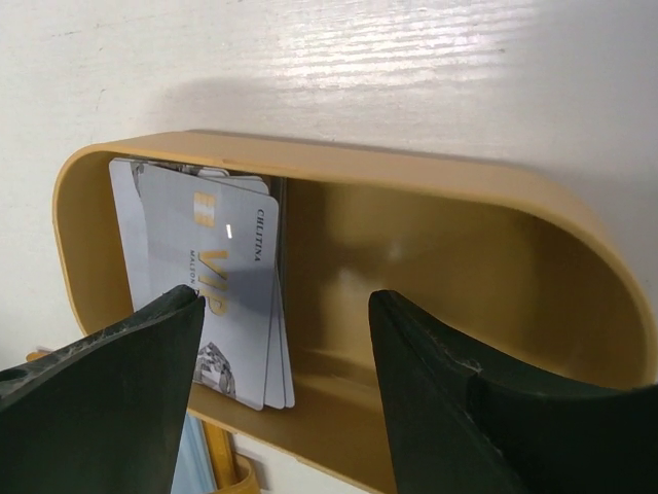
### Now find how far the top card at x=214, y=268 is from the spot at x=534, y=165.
Approx. 10.4 cm.

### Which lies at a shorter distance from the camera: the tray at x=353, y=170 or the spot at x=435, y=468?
The spot at x=435, y=468.

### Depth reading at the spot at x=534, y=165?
Approx. 13.2 cm.

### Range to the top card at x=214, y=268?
Approx. 15.0 cm.

